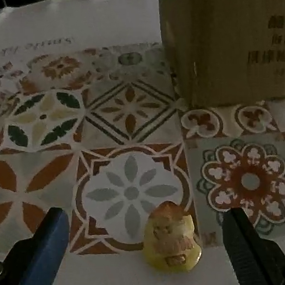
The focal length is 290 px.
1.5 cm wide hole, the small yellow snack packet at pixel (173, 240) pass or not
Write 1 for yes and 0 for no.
0
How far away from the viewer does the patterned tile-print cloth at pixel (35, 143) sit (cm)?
around 25.6 cm
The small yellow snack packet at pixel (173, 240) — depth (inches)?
around 6.4 in
